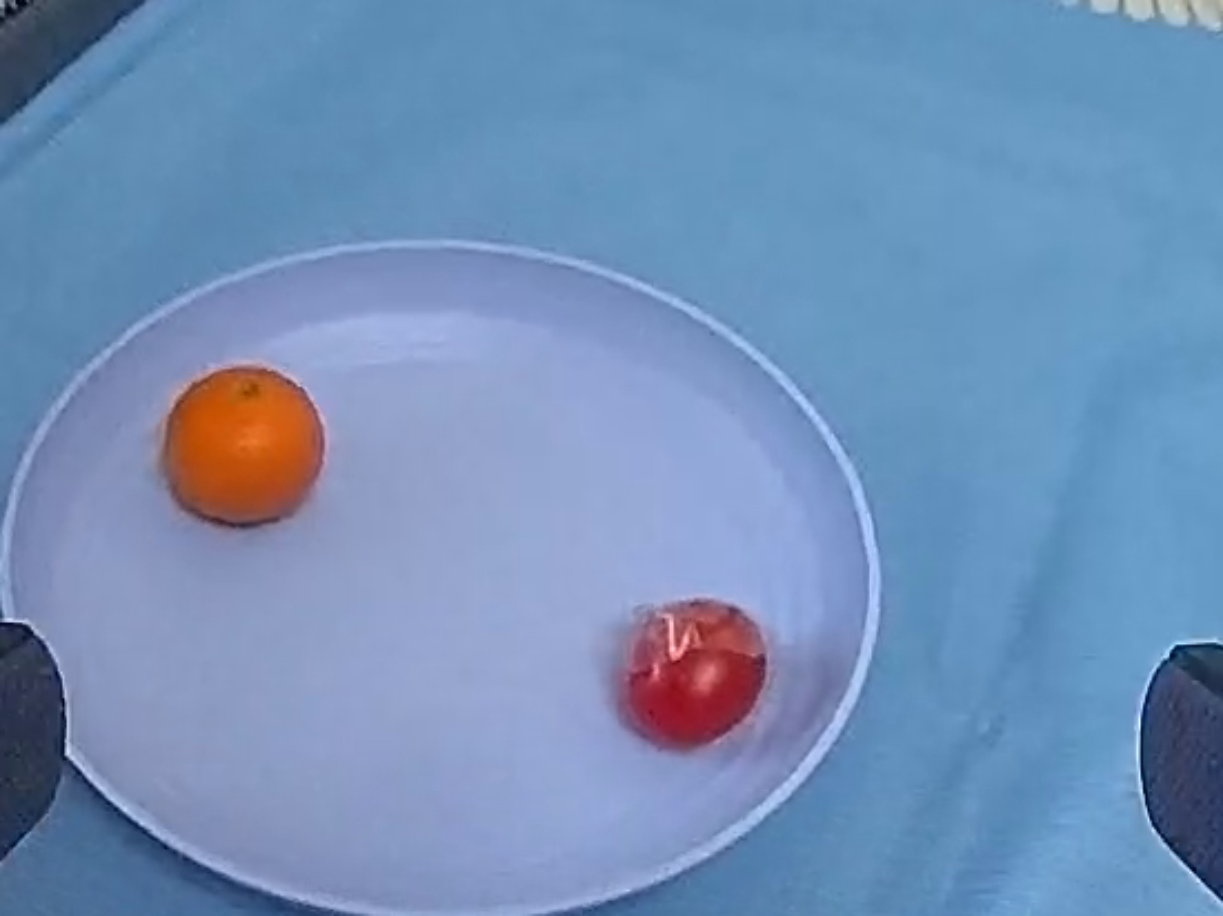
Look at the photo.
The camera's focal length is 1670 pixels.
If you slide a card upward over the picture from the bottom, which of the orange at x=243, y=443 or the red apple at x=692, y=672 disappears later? The orange.
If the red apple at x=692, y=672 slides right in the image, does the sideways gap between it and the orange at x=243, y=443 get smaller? No.
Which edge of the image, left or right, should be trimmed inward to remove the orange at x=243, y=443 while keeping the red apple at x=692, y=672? Left.
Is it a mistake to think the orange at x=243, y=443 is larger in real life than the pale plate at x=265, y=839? Yes.
